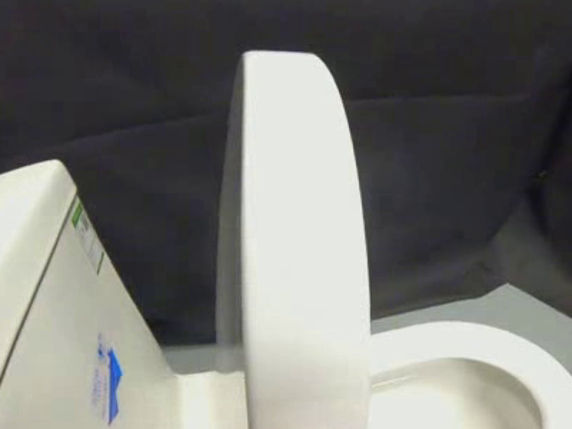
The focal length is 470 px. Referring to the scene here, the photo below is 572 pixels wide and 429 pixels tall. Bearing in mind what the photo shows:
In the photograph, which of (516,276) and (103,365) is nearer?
(103,365)

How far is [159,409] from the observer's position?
43.0 cm

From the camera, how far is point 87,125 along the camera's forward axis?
706mm

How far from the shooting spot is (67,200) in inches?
15.42

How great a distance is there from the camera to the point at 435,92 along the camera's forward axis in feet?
2.793

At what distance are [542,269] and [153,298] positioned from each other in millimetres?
1006

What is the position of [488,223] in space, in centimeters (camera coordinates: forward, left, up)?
(110.8, -50.8, -1.8)

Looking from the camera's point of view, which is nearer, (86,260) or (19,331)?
(19,331)

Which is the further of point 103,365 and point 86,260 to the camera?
point 86,260

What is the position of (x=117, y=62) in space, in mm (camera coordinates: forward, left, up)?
(668, 268, 276)

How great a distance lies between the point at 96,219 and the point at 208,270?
258 millimetres

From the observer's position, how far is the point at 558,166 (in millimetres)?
1051

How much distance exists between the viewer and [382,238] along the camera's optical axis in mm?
1016

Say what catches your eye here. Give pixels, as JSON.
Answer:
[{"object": "toilet lid", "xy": [292, 265]}, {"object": "open seat ring", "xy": [542, 408]}]

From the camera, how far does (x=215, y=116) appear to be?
0.765 metres

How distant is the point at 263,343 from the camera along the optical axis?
4.66 inches

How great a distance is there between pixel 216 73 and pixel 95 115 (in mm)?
208

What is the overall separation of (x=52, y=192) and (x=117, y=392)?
0.200m
